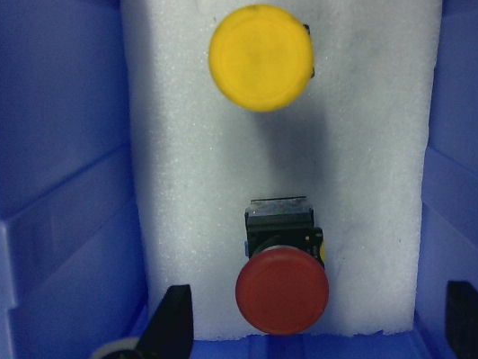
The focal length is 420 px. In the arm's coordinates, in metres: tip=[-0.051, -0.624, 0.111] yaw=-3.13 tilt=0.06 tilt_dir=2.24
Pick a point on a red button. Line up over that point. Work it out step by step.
Red button: at (282, 289)
Going straight down, the gripper lands at: (313, 284)
Gap right in the picture ≈ -0.013 m
Gap up in the picture ≈ -0.002 m
Picture right, in the arm's axes = (cos(yaw), sin(yaw)) = (cos(-3.13), sin(-3.13)) = (-1.000, -0.012)
Picture up, in the arm's axes = (-sin(yaw), cos(yaw)) = (0.012, -1.000)
Move = gap right * picture right + gap up * picture up = -0.013 * (-1.000, -0.012) + (-0.002) * (0.012, -1.000) = (0.013, 0.002) m
Target = tip + move = (-0.051, -0.624) + (0.013, 0.002) = (-0.038, -0.622) m
Length of the move = sqrt(0.013^2 + 0.002^2) = 0.013 m
Lined up before moving (within 0.02 m)? 0.013 < 0.02, so yes
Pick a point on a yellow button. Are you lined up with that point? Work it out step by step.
Yellow button: at (260, 48)
Going straight down, the gripper lands at: (313, 284)
Gap right in the picture ≈ -0.018 m
Gap up in the picture ≈ 0.093 m
Picture right, in the arm's axes = (cos(yaw), sin(yaw)) = (cos(-3.13), sin(-3.13)) = (-1.000, -0.012)
Picture up, in the arm's axes = (-sin(yaw), cos(yaw)) = (0.012, -1.000)
Move = gap right * picture right + gap up * picture up = -0.018 * (-1.000, -0.012) + 0.093 * (0.012, -1.000) = (0.019, -0.093) m
Target = tip + move = (-0.051, -0.624) + (0.019, -0.093) = (-0.032, -0.717) m
Length of the move = sqrt(0.019^2 + (-0.093)^2) = 0.095 m
Lined up (within 0.02 m)? 0.095 >= 0.02, so no
